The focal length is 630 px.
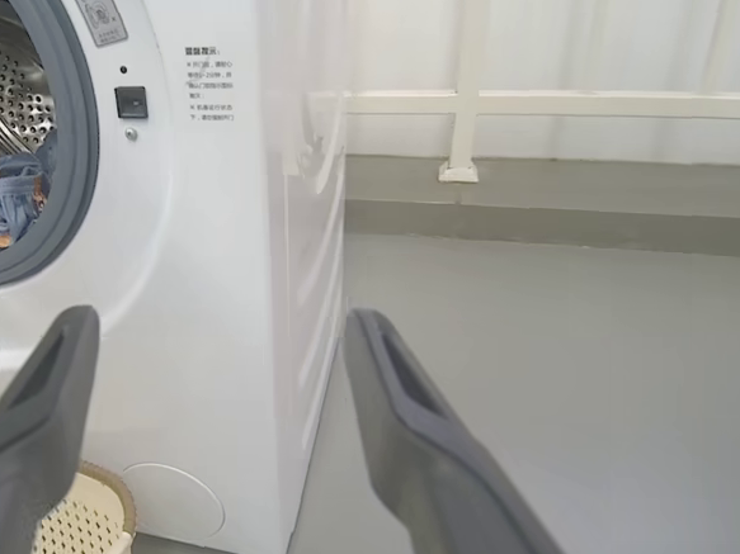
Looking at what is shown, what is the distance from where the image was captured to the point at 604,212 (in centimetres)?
126.4

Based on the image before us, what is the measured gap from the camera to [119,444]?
1.785 ft

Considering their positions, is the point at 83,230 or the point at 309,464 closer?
the point at 83,230

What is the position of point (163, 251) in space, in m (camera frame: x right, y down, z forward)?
(-0.152, -0.019, 0.438)

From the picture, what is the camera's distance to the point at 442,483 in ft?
0.260

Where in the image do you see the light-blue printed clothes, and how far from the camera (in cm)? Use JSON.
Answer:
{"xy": [1, 199], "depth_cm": 50.4}

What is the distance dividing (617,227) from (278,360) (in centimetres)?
93.9

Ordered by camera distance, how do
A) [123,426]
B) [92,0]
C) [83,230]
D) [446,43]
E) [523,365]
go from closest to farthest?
[92,0] < [83,230] < [123,426] < [523,365] < [446,43]

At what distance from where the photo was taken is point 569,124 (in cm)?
143.3

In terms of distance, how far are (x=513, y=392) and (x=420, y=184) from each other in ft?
1.838

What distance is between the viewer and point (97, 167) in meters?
0.432

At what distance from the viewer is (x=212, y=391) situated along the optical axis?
49.9cm

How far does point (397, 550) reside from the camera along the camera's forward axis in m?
0.665

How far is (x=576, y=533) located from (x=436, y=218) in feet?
2.266

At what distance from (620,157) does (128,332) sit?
4.072 feet

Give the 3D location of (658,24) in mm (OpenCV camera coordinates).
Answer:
(505, -458, 1283)

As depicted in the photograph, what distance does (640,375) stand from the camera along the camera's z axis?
0.961m

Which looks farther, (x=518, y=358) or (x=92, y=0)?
(x=518, y=358)
